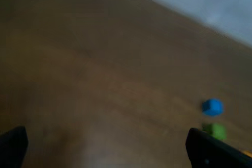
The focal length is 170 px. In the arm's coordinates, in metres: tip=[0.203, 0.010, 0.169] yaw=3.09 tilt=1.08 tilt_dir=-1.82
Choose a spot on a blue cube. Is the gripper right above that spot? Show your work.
Blue cube: at (211, 106)
Where the gripper would land: (67, 163)
Error right in the image ≈ 0.284 m
Error up in the image ≈ 0.126 m
Image right, in the arm's axes = (cos(yaw), sin(yaw)) = (cos(3.09), sin(3.09)) = (-0.999, 0.052)
Image up, in the arm's axes = (-sin(yaw), cos(yaw)) = (-0.052, -0.999)
Move = error right × image right + error up × image up = 0.284 × (-0.999, 0.052) + 0.126 × (-0.052, -0.999) = (-0.290, -0.111) m
Target = tip + move = (0.203, 0.010) + (-0.290, -0.111) = (-0.087, -0.101) m
Length of the move = √((-0.290)² + (-0.111)²) = 0.311 m
Lined up (within 0.02 m)? 0.311 ≥ 0.02, so no
